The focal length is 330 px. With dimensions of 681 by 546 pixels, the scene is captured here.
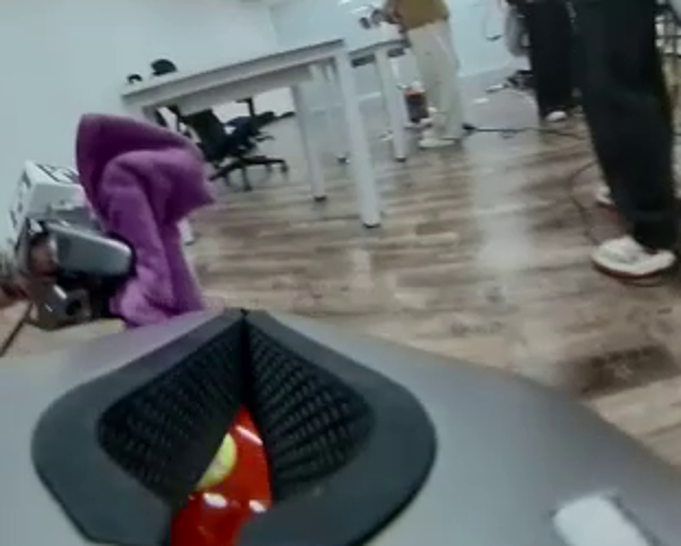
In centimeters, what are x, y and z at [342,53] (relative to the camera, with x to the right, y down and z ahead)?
(4.1, -72.5, 96.5)

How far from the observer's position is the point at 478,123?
7.476 feet

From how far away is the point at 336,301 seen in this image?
0.996 meters

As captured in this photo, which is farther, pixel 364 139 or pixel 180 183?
pixel 364 139

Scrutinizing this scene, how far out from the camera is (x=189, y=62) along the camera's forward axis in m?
3.092

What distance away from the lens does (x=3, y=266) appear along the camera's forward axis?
8.64 inches

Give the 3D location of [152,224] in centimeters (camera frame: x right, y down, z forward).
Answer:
(-11.6, -2.4, 18.4)

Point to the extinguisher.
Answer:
(211, 529)

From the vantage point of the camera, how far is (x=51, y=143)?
5.644ft

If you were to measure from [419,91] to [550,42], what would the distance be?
124.7cm

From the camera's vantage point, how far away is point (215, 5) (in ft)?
11.288

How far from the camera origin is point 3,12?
3.380 feet

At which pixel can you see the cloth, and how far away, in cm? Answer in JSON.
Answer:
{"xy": [134, 200], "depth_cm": 17.1}

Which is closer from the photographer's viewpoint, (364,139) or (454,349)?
(454,349)

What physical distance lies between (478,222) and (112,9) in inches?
138.90

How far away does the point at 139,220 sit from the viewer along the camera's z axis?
7.01 inches

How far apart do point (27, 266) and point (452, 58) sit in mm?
2217

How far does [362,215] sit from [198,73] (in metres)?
0.825

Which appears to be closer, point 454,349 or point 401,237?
point 454,349
